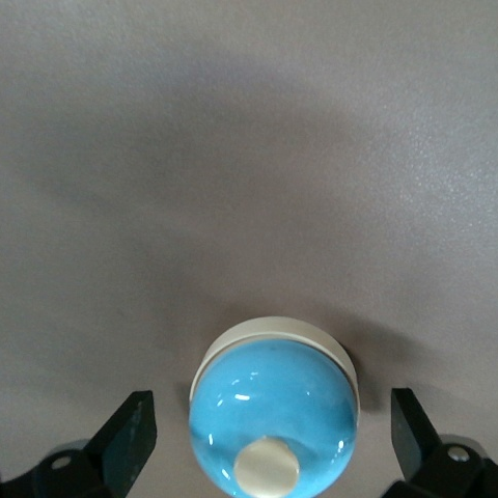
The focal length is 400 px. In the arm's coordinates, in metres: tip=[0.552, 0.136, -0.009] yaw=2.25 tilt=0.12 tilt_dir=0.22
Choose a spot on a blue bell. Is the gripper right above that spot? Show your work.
Blue bell: at (273, 410)
Going straight down, the gripper lands at: (272, 396)
Offset right in the image ≈ 0.005 m
Offset up in the image ≈ 0.022 m, ignoring height (the point only appears below the landing spot because of the viewpoint)
Image right, in the arm's axes = (cos(yaw), sin(yaw)) = (cos(2.25), sin(2.25)) = (-0.628, 0.778)
Image up, in the arm's axes = (-sin(yaw), cos(yaw)) = (-0.778, -0.628)
Move = offset right × image right + offset up × image up = 0.005 × (-0.628, 0.778) + 0.022 × (-0.778, -0.628) = (-0.020, -0.010) m
New position = tip + move = (0.552, 0.136) + (-0.020, -0.010) = (0.532, 0.126) m
Length of the move = √((-0.020)² + (-0.010)²) = 0.022 m
Lined up (within 0.02 m)? 0.022 ≥ 0.02, so no
